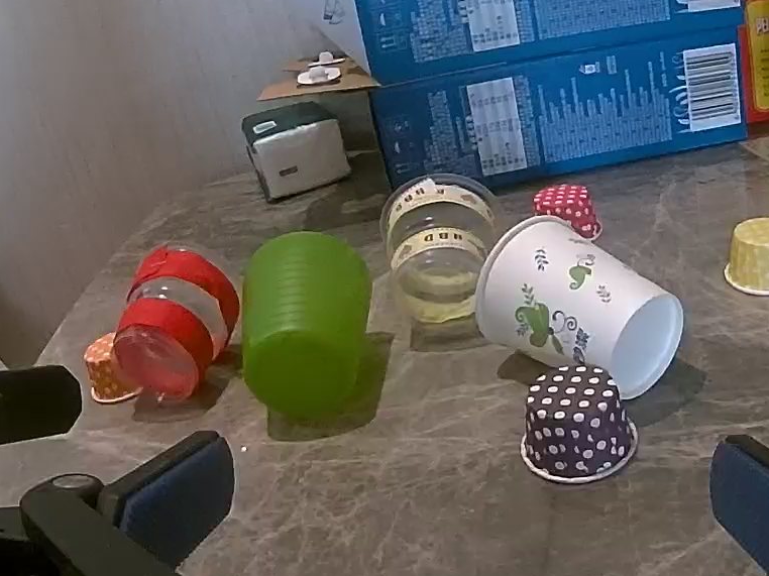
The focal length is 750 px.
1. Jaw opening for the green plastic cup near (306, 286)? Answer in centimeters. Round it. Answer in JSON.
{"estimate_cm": 6}
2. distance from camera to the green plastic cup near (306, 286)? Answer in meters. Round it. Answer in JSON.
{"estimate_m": 0.37}
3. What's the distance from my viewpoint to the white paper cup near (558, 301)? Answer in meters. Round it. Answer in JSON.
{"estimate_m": 0.33}
